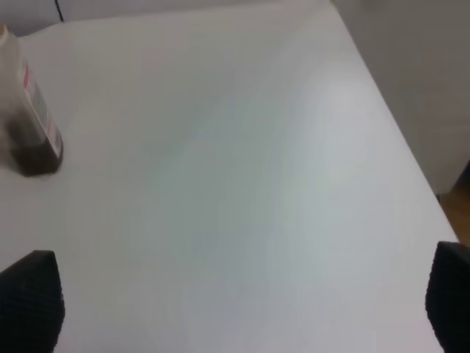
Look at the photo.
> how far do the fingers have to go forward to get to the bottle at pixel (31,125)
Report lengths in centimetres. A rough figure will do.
30
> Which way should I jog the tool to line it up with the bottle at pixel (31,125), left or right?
left
